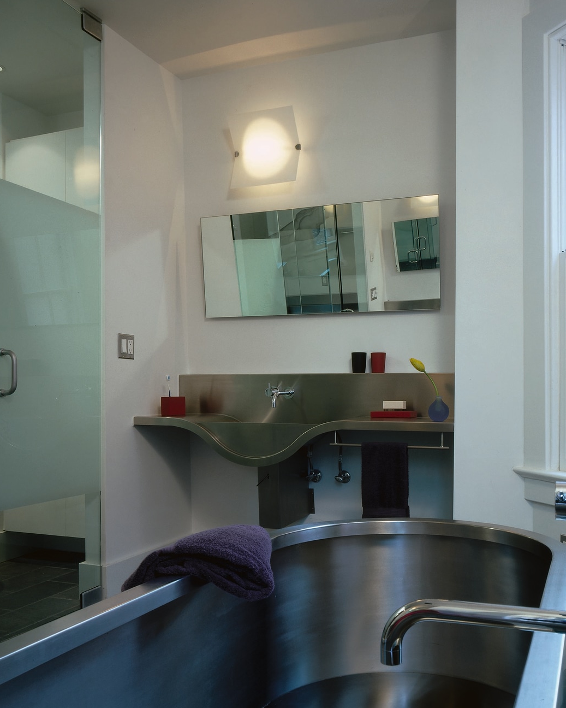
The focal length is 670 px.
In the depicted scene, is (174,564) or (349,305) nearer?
(174,564)

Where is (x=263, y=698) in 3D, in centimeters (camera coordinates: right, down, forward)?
(-4, 76, 152)

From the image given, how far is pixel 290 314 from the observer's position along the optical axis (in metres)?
3.60

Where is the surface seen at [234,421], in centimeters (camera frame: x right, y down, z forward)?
(-25, 36, 356)

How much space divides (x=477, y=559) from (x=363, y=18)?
2607 mm

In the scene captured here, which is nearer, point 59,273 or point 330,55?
point 59,273

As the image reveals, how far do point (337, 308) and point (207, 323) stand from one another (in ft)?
2.63

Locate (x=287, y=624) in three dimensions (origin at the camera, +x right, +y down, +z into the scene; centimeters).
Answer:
(1, 64, 161)

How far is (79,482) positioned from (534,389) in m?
1.98

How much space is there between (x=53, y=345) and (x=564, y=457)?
2.13m

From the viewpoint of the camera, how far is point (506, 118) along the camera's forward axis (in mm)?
2749

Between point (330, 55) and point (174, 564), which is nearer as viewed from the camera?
point (174, 564)

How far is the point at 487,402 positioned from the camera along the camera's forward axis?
2.77m

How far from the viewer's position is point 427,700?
158 cm

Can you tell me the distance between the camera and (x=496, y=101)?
2772mm

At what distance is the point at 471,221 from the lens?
111 inches

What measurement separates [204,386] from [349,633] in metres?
2.20

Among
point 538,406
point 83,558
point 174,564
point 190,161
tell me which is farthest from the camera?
point 190,161

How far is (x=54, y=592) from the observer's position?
2.94 m

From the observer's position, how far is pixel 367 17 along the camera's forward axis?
3.18m

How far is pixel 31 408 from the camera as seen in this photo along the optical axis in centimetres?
275

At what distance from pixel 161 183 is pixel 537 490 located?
96.9 inches

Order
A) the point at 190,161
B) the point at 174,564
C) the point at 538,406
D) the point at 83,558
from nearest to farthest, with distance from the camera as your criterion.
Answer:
the point at 174,564
the point at 538,406
the point at 83,558
the point at 190,161
